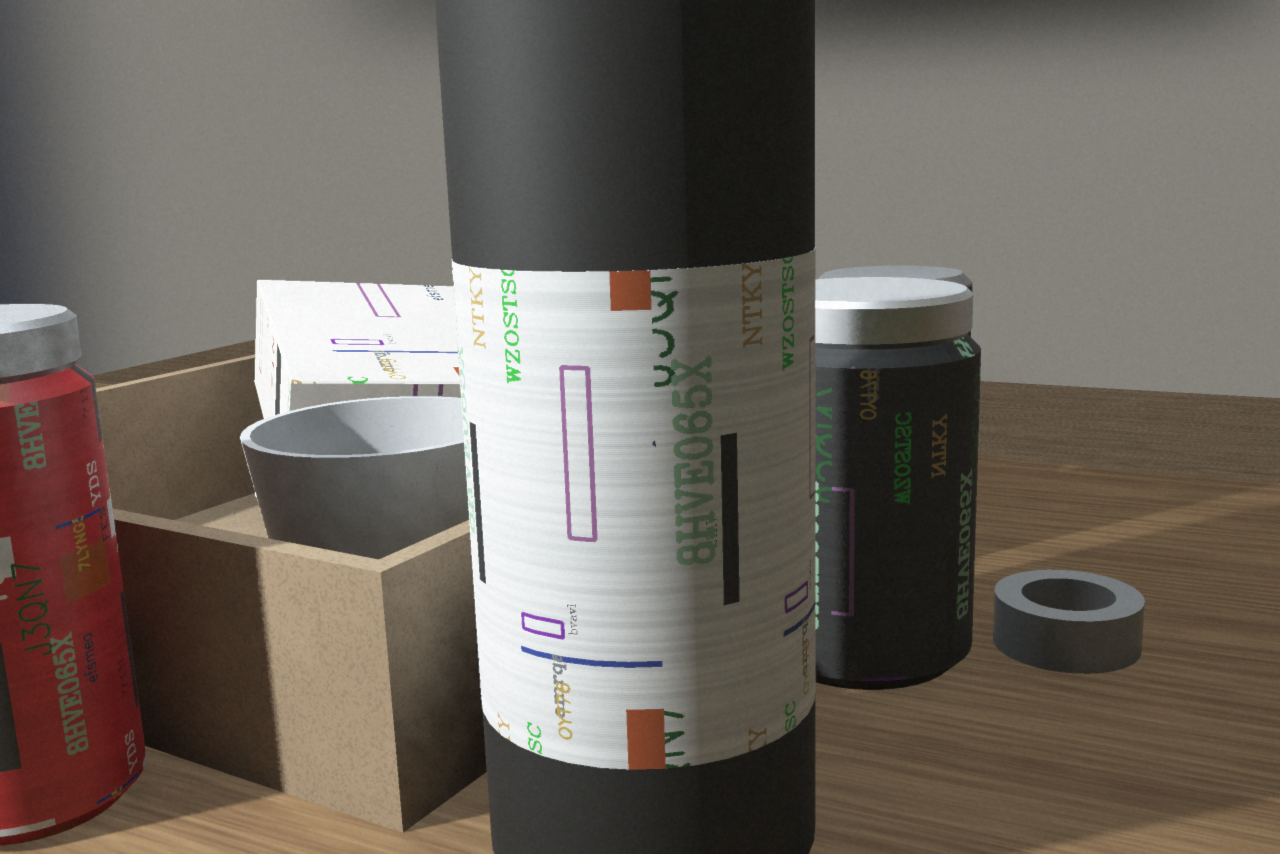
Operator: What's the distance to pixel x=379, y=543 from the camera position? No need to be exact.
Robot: 385 mm, roughly.
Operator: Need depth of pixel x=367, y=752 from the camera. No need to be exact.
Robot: Roughly 337 mm from the viewpoint.
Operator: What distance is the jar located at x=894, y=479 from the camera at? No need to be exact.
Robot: Somewhere near 389 mm.
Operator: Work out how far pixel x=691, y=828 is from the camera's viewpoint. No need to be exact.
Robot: I'd say 291 mm.
